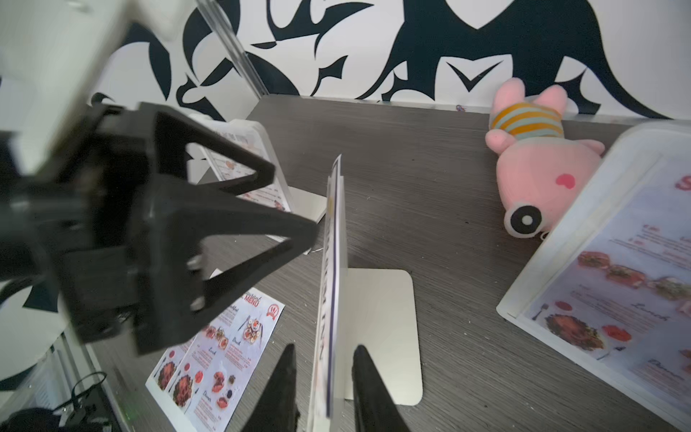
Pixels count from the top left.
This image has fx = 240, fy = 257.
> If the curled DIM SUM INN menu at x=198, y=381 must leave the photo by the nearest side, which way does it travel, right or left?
Left
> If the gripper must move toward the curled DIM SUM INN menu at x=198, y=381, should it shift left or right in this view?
Left
